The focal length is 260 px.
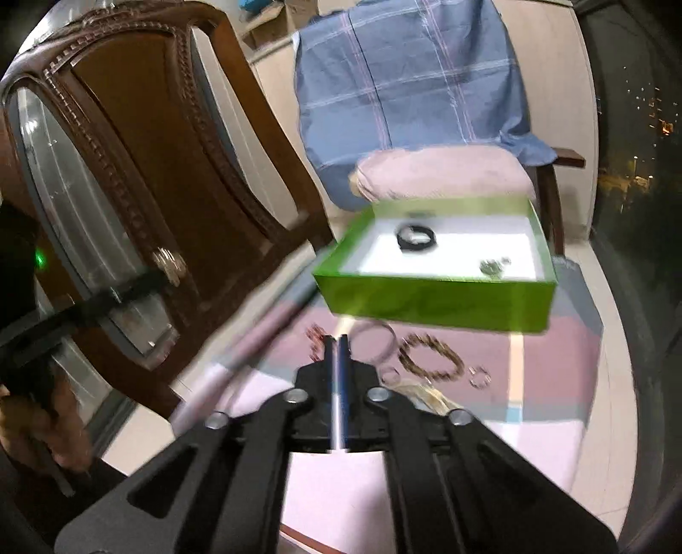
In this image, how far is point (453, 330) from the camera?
10.43 inches

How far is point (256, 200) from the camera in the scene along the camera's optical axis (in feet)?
1.117

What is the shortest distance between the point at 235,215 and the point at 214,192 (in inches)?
1.67

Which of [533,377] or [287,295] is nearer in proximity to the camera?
[533,377]

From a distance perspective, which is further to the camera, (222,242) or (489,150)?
(489,150)

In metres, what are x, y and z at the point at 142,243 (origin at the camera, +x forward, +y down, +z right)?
(0.222, -0.035, -0.208)

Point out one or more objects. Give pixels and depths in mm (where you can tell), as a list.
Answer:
- silver bangle (374, 339)
- pink cloth (549, 353): 191 mm
- brown bead bracelet (430, 357)

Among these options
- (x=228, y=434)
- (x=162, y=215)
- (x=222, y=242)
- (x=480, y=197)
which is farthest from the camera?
(x=480, y=197)

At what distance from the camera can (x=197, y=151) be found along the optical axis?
10.69 inches

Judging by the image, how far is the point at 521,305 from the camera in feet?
0.673

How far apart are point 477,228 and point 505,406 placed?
0.286 meters

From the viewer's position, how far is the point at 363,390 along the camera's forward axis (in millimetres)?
86

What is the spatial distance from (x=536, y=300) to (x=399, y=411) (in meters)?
0.207

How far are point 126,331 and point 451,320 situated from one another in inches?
48.81

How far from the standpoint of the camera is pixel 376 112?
890 millimetres

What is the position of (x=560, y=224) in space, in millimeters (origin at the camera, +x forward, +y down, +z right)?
(651, -182, 775)

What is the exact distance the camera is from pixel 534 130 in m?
0.681

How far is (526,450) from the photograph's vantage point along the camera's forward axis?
0.135 m
